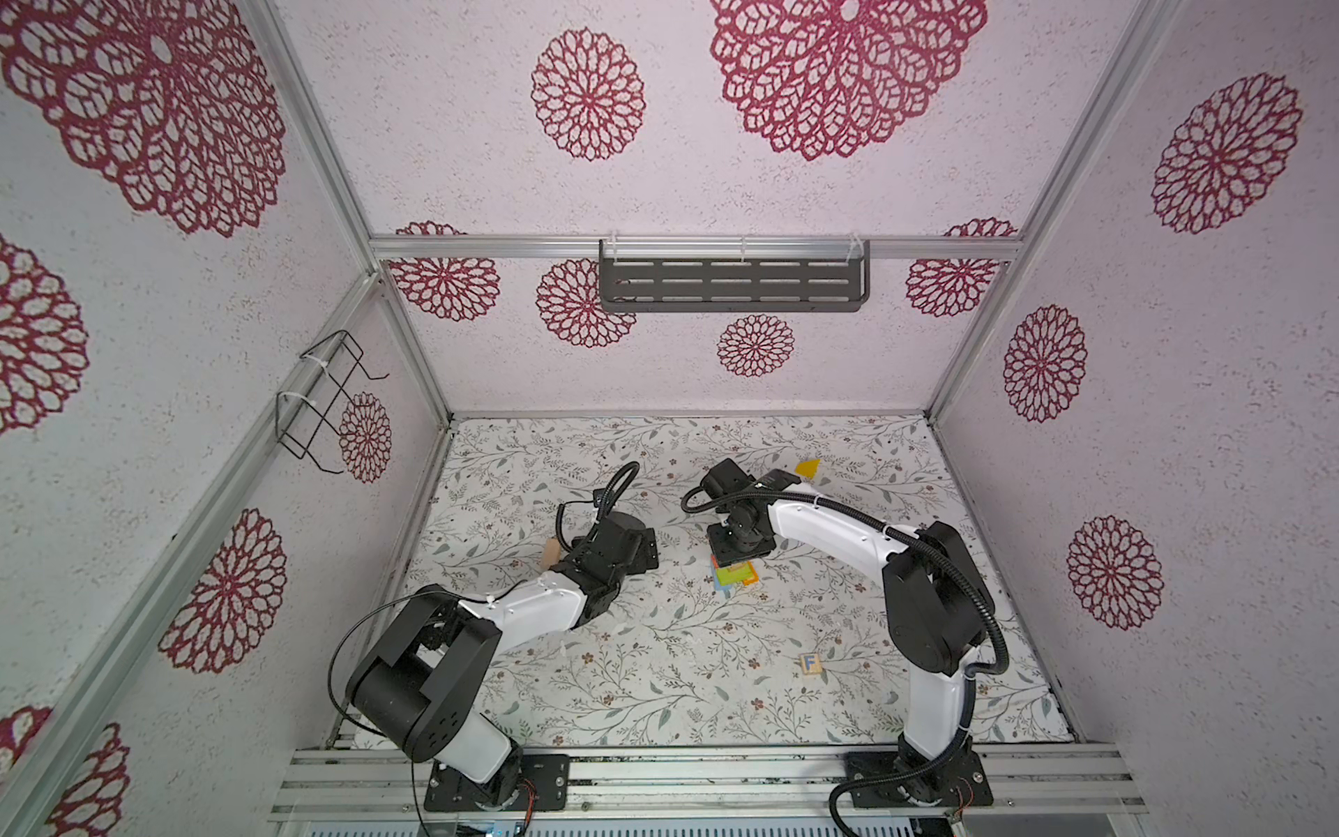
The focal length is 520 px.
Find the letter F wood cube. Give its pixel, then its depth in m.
(810, 664), 0.857 m
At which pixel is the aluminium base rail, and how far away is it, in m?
(639, 783), 0.769 m
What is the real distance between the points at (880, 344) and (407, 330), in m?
1.01
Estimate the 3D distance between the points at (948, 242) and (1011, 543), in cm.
59.6
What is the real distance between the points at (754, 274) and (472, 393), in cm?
70.7
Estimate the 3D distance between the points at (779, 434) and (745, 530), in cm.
54.6
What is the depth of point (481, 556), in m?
1.01
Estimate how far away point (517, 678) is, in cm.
85.3
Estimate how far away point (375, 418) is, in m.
1.01
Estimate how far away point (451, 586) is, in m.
0.96
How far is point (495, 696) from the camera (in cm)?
83.4
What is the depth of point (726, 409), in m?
1.28
